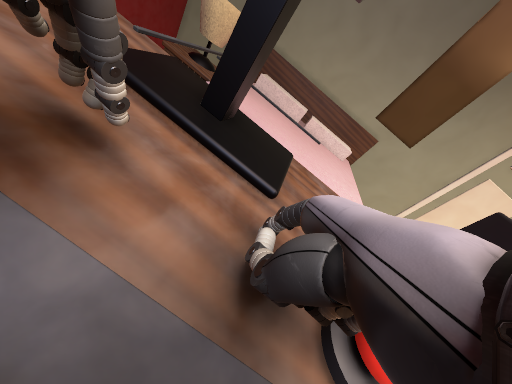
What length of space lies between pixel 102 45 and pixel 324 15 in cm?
236.6

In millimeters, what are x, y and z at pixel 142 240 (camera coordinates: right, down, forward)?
(-79, 34, 133)

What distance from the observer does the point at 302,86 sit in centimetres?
199.1

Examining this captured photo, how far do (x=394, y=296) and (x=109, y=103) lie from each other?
173 mm

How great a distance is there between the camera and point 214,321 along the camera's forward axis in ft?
0.414

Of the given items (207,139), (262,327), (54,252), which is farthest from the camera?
(207,139)

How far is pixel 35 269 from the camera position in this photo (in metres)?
0.094

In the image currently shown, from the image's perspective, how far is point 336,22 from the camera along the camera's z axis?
5.729 feet

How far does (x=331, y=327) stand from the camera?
16.0 centimetres

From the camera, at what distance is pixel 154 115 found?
0.768 feet

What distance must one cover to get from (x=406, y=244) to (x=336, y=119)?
2.293 m

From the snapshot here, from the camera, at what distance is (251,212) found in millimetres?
220

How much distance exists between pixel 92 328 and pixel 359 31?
96.65 inches

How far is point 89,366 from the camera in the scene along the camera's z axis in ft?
0.276

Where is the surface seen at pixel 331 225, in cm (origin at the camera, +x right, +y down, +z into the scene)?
(3.3, 1.5, 8.3)

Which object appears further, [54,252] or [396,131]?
[396,131]

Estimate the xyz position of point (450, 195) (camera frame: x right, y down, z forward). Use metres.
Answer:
(2.174, 0.039, 2.134)

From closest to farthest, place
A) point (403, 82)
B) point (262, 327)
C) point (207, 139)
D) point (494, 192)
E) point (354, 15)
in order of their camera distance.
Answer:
point (262, 327) → point (207, 139) → point (354, 15) → point (403, 82) → point (494, 192)

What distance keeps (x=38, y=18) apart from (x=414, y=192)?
114.17 inches

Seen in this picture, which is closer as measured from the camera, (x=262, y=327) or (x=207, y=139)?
(x=262, y=327)

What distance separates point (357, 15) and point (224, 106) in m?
2.223

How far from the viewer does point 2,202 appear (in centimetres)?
10.2

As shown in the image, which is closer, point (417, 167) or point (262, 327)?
point (262, 327)
